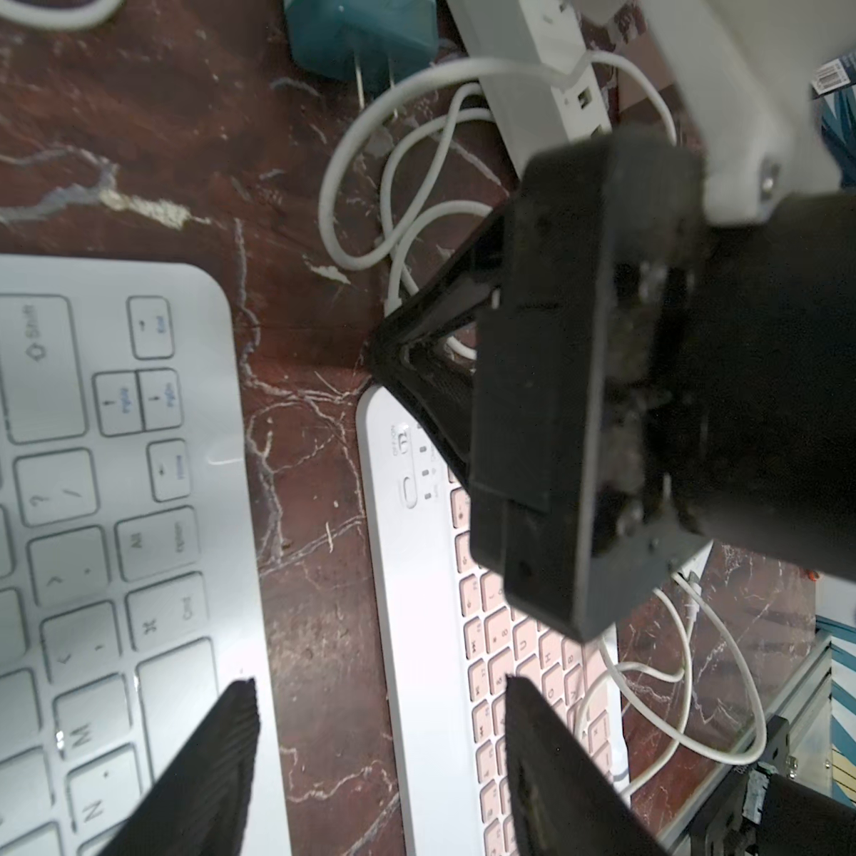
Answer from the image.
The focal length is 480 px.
which way to nudge the arm for the white power strip, left or right
a. right
b. left
a. right
The distance from the gripper fingertips to the teal charger is what?
a. 12.7 inches
b. 52.9 inches
c. 6.2 inches
d. 25.9 inches
c. 6.2 inches
How far must I push the gripper forward so the fingertips line up with the white power strip?
a. 3.2 inches
b. 10.3 inches
c. 1.8 inches
d. 5.7 inches
d. 5.7 inches
